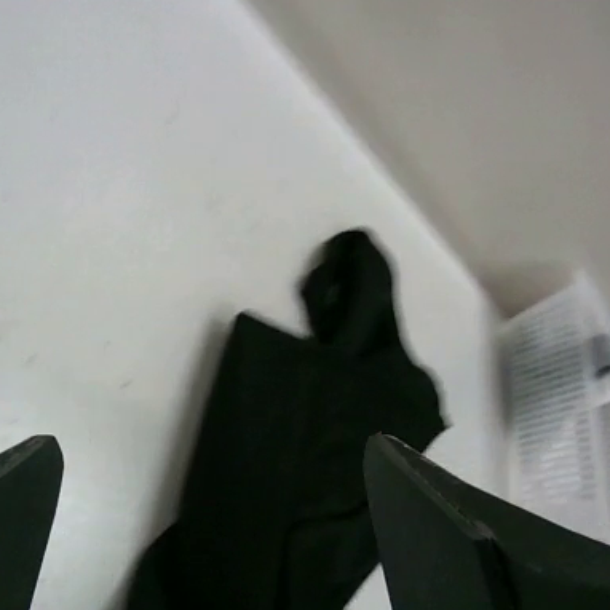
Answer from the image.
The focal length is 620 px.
Operator: How far ahead of the fingertips, along the approach axis, is the black fabric at (x=238, y=596) (cm)? Roughly is fine. Leave out the unit.
Robot: 3
Operator: Exercise: find the lateral displacement from the fingertips to the black fabric at (x=238, y=596). [cm] Roughly is fine. Leave out the unit. Use signs: + is left.
Robot: -1
